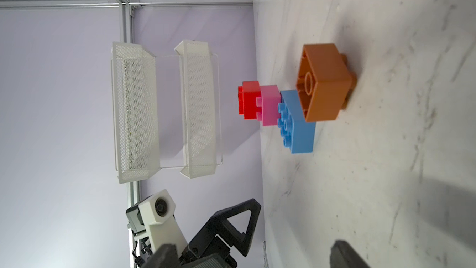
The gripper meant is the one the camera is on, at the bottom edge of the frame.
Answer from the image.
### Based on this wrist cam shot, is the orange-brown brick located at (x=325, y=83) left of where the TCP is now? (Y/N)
N

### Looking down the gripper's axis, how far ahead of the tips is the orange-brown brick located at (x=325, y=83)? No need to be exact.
Estimated 6 cm.

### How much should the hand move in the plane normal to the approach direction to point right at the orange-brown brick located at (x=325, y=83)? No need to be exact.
It's 4 cm right and 5 cm up in the gripper's frame.

